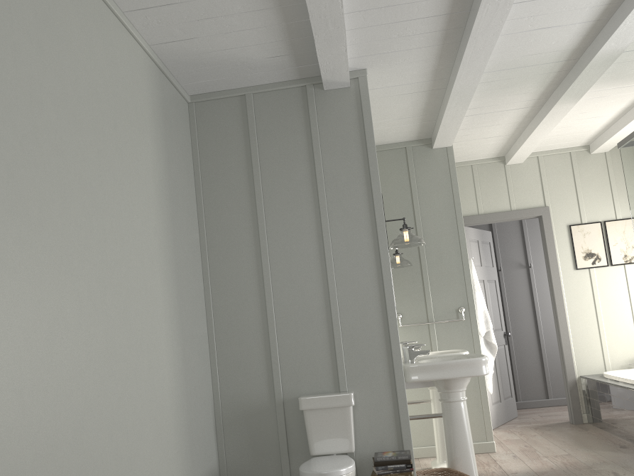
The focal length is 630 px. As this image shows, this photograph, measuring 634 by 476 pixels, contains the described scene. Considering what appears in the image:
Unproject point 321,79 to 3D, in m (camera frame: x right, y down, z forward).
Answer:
(0.03, -1.02, 4.07)

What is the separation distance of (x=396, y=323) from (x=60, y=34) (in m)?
2.42

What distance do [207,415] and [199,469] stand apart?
37 centimetres

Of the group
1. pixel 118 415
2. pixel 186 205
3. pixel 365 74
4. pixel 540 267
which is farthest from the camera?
pixel 540 267

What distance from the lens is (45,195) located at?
2.08 meters

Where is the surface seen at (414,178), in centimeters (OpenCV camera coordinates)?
(87, -53, 571)

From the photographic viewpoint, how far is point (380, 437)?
374cm

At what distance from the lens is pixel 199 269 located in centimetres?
390

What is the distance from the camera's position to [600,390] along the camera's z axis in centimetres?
581

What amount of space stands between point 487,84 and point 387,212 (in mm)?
1542

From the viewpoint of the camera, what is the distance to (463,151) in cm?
634

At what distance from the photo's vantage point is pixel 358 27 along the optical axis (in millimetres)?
3488

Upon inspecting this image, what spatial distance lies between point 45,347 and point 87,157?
0.84 metres

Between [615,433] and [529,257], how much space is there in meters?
2.70

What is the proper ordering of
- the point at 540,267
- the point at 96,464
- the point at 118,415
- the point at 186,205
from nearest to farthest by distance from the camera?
the point at 96,464, the point at 118,415, the point at 186,205, the point at 540,267

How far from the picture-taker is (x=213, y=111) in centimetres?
412

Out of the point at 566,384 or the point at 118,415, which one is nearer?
the point at 118,415

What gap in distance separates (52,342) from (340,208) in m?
2.26

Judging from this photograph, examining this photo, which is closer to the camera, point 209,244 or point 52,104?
point 52,104

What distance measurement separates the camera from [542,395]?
7.59m

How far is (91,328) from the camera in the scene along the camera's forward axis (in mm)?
2294

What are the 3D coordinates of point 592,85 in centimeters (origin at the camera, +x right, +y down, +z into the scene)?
(195, -108, 458)

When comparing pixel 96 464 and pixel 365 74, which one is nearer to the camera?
pixel 96 464
